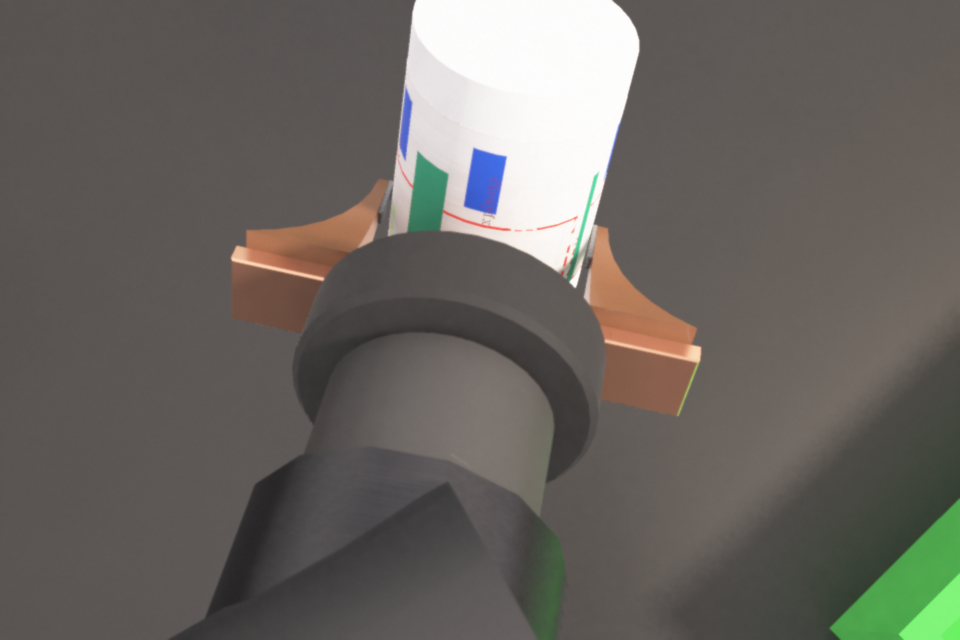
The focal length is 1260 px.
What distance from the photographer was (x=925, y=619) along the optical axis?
1.797ft

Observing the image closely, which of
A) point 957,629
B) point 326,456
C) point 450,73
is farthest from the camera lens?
point 957,629

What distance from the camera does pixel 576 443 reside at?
1.098 ft

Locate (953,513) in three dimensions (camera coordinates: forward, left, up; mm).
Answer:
(659, -247, -101)

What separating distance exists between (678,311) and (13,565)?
387 mm

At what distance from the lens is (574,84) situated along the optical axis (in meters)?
0.331

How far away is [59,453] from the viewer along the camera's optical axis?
0.692m

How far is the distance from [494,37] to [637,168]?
1.278ft

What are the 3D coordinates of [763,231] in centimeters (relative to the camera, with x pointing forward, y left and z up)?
(71.1, -16.0, 5.0)

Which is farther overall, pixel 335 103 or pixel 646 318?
pixel 335 103

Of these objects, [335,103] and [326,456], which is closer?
[326,456]

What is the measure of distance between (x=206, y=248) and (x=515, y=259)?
16.94 inches

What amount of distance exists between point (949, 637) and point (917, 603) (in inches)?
4.43

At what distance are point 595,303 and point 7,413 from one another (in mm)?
461

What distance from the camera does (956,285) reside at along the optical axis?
27.65 inches

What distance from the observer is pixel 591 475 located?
2.242 feet

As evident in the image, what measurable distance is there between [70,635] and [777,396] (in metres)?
0.401

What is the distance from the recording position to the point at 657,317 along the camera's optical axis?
1.128 ft

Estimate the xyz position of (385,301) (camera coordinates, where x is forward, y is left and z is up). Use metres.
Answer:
(0.310, 0.023, 0.005)

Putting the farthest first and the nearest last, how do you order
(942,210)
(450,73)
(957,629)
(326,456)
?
(942,210), (957,629), (450,73), (326,456)

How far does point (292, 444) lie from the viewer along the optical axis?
69.0cm

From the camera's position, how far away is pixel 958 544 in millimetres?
596

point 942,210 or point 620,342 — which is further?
point 942,210
